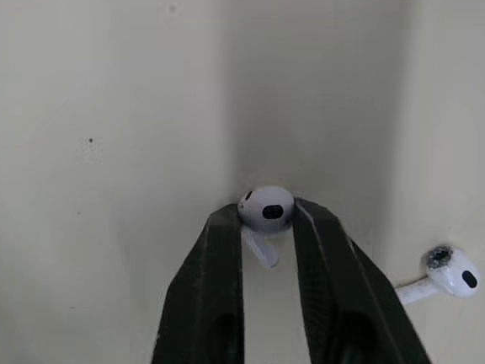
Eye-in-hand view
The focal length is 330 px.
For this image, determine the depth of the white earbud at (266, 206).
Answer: 3.7 in
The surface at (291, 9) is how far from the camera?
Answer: 3.1 in
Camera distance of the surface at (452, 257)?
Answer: 4.4 in
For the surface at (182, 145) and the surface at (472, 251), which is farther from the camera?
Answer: the surface at (472, 251)
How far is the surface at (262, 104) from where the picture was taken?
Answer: 3.5 in
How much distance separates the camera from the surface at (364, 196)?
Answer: 4.1 in
